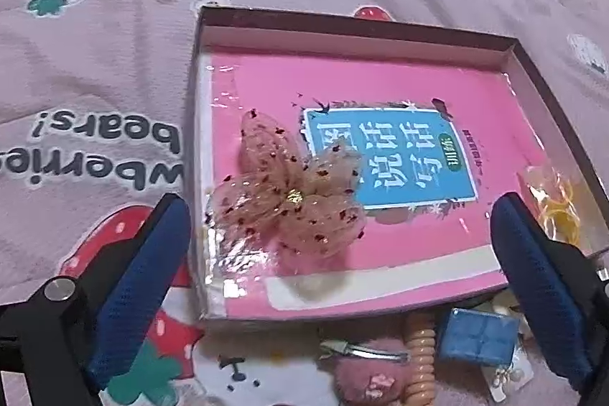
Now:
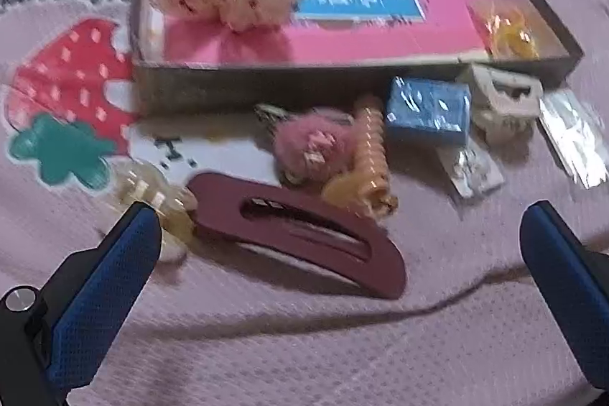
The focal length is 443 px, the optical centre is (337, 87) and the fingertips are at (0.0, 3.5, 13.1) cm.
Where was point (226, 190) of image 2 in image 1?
out of view
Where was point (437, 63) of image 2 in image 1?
[492, 289]
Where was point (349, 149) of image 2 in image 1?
[404, 379]
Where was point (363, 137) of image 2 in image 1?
[416, 362]
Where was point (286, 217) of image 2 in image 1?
out of view
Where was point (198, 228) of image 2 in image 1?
out of view
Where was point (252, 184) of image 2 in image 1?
out of view
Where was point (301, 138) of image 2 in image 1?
[364, 380]
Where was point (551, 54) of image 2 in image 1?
[596, 243]
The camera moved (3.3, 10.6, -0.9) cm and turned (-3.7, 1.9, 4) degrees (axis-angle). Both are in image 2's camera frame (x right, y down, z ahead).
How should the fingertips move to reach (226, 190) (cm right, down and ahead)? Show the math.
In image 1: out of view, so can't triangulate
Estimated depth ≈ 18.2 cm
Right of the camera ≈ -4.8 cm
Down from the camera ≈ 4.4 cm
From the fingertips = (right, down, depth) − fingertips = (-4.8, 4.4, 18.2) − (0.0, 3.5, 13.1) = (-4.8, 0.9, 5.1) cm
Would closing now pinch that exact spot? no
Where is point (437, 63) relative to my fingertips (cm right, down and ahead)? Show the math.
In image 1: (492, 289)
Lens distortion: too large to triangulate
Estimated depth ≈ 24.1 cm
Right of the camera = (x − centre x) × depth ÷ focal length = (437 − 337) × 24.1 ÷ 443 = 5.4 cm
Down from the camera = (y − centre y) × depth ÷ focal length = (63 − 87) × 24.1 ÷ 443 = -1.3 cm
From the fingertips = (right, down, depth) − fingertips = (5.4, -1.3, 24.1) − (0.0, 3.5, 13.1) = (5.4, -4.8, 11.0) cm
Would closing now pinch that exact spot? no
